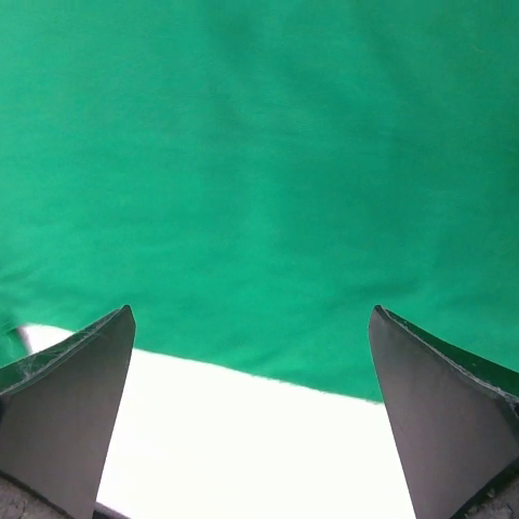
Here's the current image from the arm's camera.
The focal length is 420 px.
Q: Figure out the distance from the fingertips to the green cloth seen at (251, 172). Report lengths in cm. Round it.
A: 9
